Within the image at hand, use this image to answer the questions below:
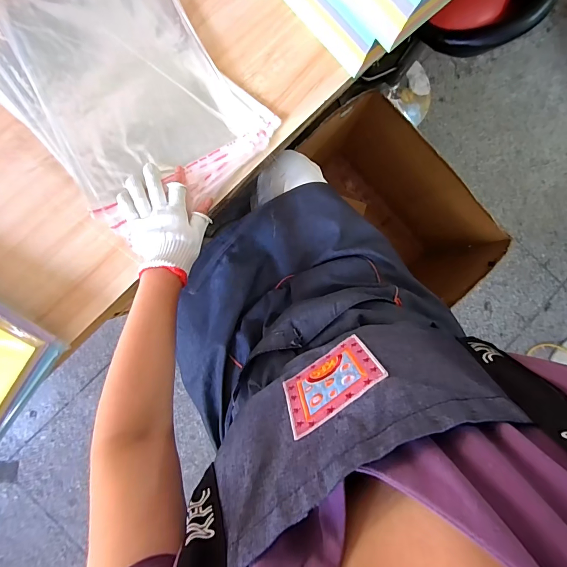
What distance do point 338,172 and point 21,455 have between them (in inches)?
61.49

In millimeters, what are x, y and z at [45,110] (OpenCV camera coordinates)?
(-351, -256, 473)

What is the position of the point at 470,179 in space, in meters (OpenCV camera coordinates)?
(0.783, -0.444, 1.391)

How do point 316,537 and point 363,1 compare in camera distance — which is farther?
point 363,1

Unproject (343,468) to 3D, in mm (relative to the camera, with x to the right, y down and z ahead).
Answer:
(33, 100, 203)

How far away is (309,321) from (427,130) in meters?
1.242

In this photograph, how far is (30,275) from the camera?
0.499m

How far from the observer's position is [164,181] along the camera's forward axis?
0.498 metres

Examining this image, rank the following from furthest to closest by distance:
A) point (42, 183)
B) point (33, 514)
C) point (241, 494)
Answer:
point (33, 514), point (42, 183), point (241, 494)

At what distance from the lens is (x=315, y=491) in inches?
8.07

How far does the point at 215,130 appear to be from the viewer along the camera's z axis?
505mm

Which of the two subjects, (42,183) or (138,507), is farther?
(42,183)

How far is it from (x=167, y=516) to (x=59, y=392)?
1255mm

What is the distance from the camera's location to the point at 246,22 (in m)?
0.509

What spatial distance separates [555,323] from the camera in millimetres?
1433

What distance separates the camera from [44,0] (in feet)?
1.506

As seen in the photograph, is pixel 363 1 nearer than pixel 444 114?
Yes

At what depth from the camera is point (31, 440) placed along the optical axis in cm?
128.1

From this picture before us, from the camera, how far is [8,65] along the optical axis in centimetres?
45.8

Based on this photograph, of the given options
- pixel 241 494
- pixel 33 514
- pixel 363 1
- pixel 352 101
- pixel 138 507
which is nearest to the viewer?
pixel 241 494

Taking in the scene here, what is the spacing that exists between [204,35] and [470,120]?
130.1cm

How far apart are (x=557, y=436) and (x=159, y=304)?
37.2 centimetres

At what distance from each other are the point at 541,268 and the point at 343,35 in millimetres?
1398
